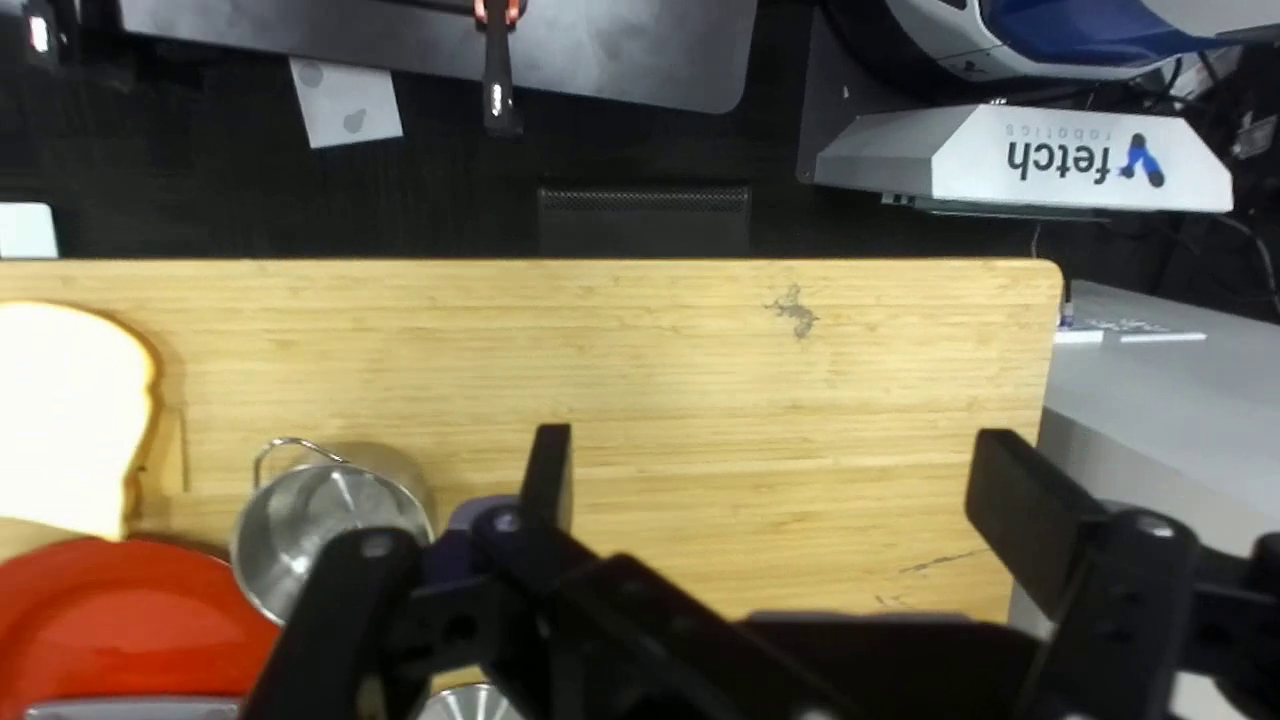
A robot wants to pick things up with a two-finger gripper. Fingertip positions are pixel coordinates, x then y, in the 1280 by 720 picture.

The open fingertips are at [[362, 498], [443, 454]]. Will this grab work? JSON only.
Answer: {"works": true}

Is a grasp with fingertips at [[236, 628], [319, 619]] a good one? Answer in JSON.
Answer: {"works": false, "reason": "misses"}

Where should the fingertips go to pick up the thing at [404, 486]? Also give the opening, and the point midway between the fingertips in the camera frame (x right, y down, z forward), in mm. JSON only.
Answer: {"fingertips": [[274, 437], [334, 500]], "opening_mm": 57, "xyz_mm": [-221, 70, 484]}

